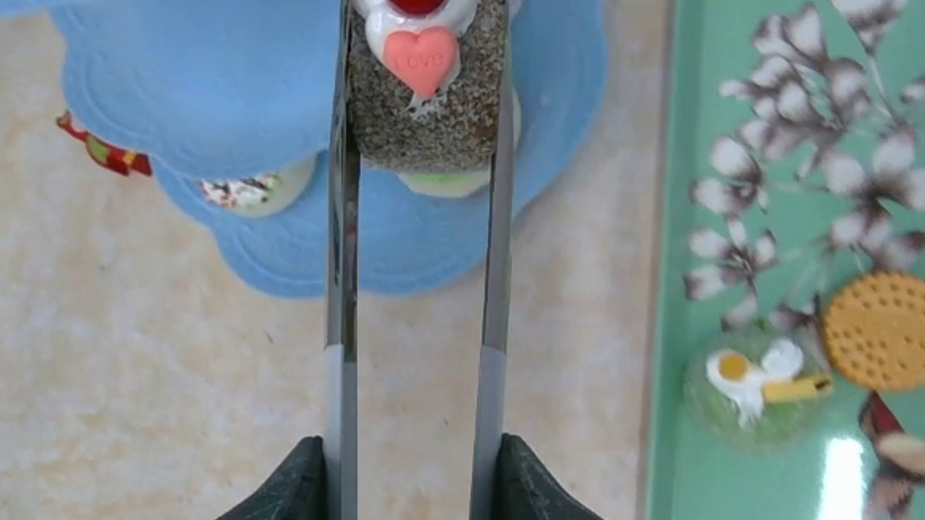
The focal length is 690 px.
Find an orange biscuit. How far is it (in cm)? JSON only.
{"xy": [889, 326], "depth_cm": 27.5}
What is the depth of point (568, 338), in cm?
33.2
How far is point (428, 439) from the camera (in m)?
0.351
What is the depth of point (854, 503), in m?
0.286
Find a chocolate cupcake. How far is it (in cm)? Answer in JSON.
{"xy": [428, 19], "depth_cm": 13.3}
